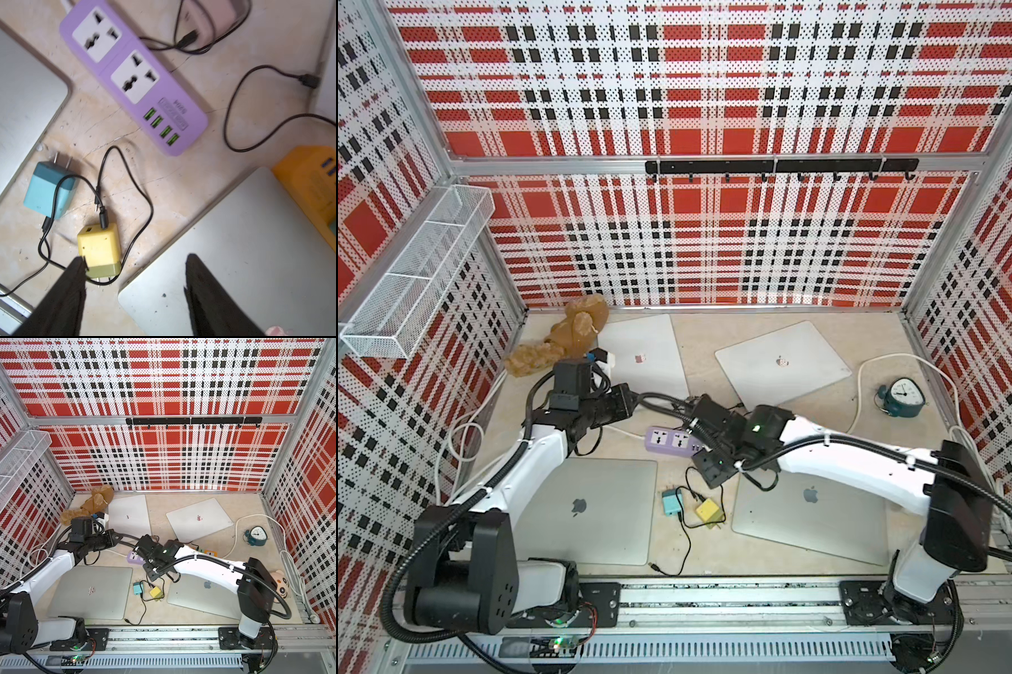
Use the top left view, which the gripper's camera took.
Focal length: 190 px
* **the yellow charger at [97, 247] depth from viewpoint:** 18.1 centimetres
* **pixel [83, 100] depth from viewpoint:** 19.0 centimetres
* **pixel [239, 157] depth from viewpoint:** 22.6 centimetres
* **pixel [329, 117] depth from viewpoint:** 22.7 centimetres
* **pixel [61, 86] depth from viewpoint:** 17.4 centimetres
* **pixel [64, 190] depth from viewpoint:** 16.9 centimetres
